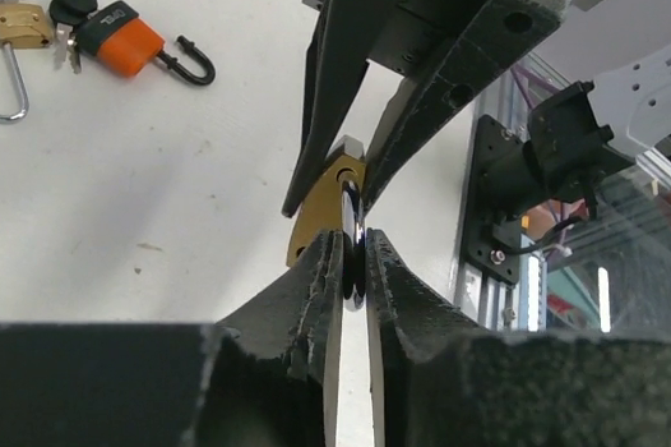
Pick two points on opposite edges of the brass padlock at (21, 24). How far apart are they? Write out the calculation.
Actual span ≈ 2.9 cm
Endpoints: (21, 3), (21, 47)
Span in pixels = 47 - 3 = 44 px
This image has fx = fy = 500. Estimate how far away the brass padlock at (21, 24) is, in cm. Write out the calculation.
Distance from the camera = focal length * actual span / span in pixels = 500 * 2.9 / 44 = 33.0 cm
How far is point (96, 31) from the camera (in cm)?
32.7
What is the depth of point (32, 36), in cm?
31.3
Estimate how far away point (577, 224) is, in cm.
56.1
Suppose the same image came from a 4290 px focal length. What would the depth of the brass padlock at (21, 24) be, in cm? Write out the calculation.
Distance from the camera = focal length * actual span / span in pixels = 4290 * 2.9 / 44 = 282.8 cm
